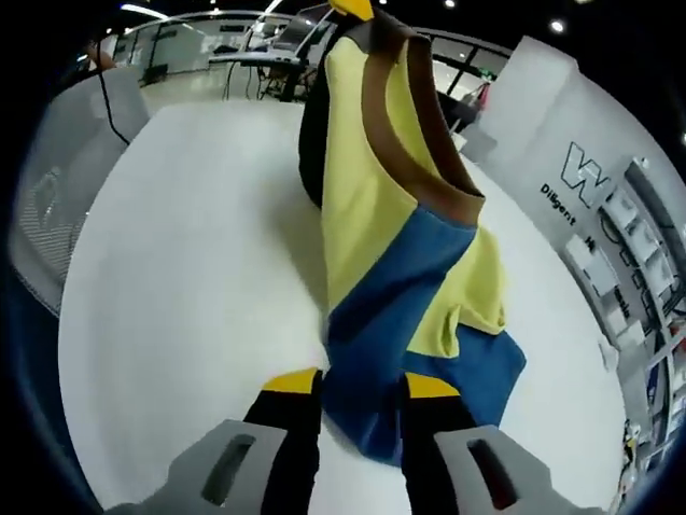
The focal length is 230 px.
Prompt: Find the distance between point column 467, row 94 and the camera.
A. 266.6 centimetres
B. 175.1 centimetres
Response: B

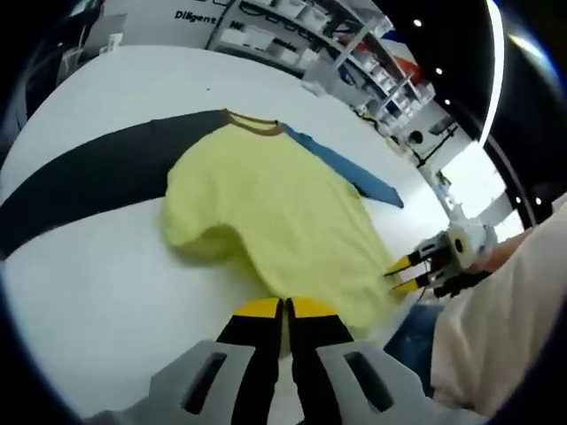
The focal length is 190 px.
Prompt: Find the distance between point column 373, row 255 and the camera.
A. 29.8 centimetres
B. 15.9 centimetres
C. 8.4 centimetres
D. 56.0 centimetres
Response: A

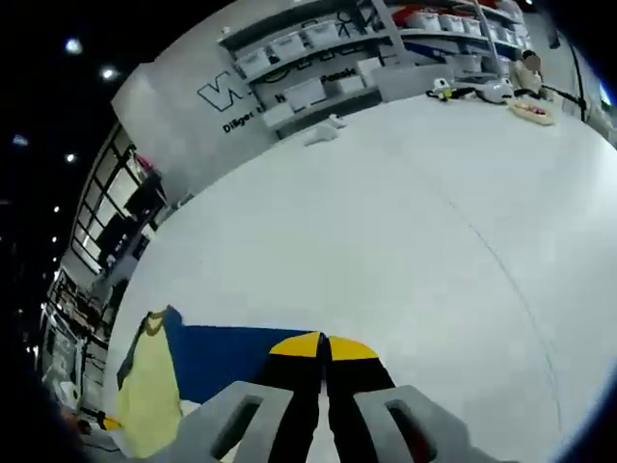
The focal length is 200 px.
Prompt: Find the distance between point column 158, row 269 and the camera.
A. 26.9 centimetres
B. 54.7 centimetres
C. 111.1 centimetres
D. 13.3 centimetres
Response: B

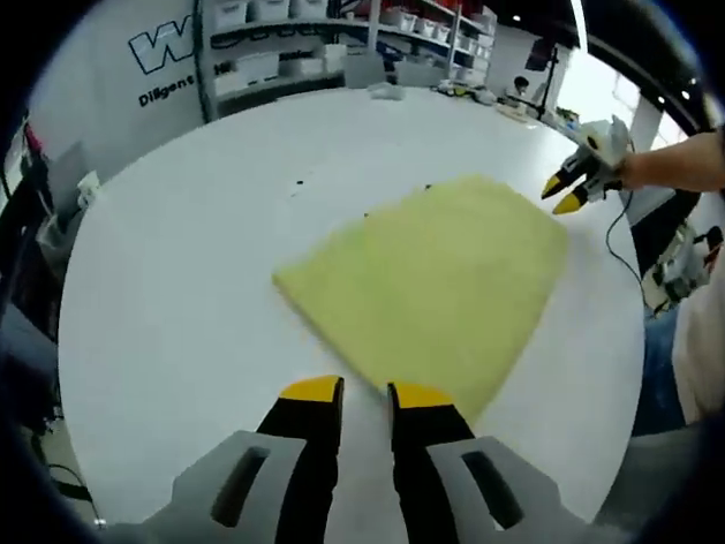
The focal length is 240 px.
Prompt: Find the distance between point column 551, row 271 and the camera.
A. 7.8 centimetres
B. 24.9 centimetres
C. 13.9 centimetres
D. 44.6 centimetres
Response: B

